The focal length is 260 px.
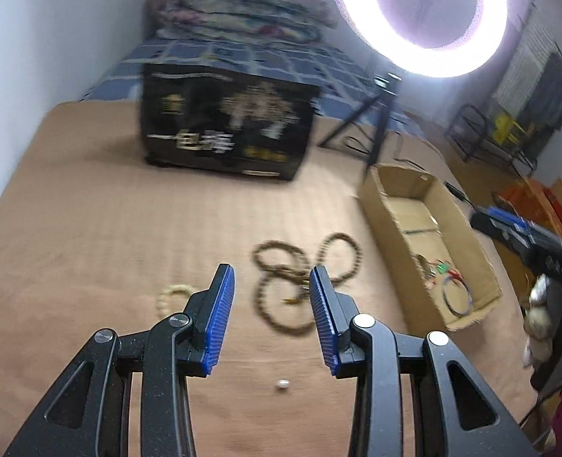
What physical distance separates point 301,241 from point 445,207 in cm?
28.5

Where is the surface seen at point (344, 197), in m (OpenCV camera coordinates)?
(0.102, -0.049, 0.396)

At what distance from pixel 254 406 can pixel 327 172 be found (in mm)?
363

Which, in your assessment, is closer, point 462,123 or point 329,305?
point 329,305

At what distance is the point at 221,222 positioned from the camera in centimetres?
30.9

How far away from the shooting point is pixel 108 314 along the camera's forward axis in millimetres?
205

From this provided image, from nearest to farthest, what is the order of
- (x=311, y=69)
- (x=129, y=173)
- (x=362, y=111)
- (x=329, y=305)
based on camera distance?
(x=329, y=305) < (x=129, y=173) < (x=362, y=111) < (x=311, y=69)

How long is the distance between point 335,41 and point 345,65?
1.630 ft

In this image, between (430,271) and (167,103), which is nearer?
(167,103)

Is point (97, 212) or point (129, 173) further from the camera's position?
point (129, 173)

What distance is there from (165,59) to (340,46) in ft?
3.971

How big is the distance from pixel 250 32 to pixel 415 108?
160.8 centimetres

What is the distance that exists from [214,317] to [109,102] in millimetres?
527

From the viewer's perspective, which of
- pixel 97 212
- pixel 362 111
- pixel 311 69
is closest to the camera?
pixel 97 212

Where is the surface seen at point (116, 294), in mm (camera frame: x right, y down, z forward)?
(-169, 72, 219)

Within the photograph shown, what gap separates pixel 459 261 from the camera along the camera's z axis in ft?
1.181

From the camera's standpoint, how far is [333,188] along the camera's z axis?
402mm

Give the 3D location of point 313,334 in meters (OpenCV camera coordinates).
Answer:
(0.035, 0.113, 0.256)

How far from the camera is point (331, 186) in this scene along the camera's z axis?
1.326ft

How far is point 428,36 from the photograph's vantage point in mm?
237

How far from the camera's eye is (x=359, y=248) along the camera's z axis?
0.337 meters

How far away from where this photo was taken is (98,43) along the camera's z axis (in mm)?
411

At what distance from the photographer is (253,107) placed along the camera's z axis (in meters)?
0.294
